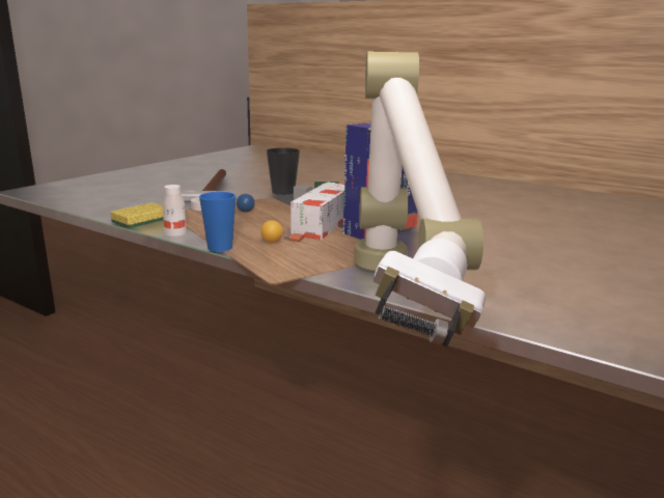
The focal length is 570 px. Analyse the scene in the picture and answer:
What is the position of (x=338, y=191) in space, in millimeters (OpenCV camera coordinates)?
(14, -123, 1218)

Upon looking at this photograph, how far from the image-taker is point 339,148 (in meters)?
2.012

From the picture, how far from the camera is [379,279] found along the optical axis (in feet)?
2.139

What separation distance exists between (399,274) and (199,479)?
0.954 m

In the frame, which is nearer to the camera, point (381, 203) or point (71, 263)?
point (381, 203)

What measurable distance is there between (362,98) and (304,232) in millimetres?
918

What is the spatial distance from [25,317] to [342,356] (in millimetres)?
1199

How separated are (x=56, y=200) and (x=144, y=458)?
0.668 meters

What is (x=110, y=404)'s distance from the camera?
162.1cm

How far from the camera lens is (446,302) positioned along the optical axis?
24.94 inches

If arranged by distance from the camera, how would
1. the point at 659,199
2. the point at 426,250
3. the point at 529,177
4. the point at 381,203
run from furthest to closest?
the point at 529,177 → the point at 659,199 → the point at 381,203 → the point at 426,250

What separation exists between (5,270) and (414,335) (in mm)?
1581

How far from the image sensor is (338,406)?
1.633m

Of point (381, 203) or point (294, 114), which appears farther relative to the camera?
point (294, 114)

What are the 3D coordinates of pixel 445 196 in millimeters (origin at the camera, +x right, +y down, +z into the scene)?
(158, -73, 790)

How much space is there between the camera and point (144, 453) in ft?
4.679

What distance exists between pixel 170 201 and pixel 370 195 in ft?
1.374

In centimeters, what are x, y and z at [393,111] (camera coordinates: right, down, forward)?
(9.1, -20.3, 84.1)

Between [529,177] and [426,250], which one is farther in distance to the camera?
[529,177]

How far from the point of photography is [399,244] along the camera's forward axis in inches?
39.56

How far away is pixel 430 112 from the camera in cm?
179.1

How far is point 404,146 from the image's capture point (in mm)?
825

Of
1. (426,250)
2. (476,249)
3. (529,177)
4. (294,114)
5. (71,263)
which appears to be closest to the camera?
(426,250)
